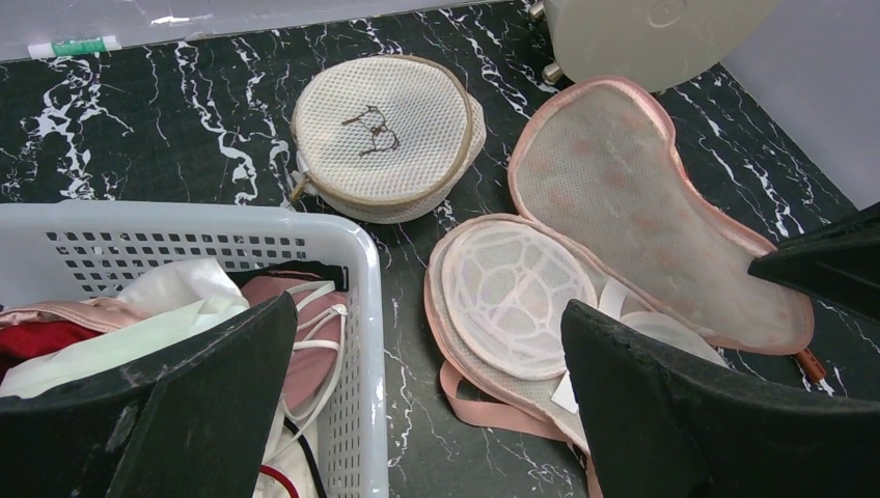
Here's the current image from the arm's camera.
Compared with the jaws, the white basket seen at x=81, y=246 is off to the left.
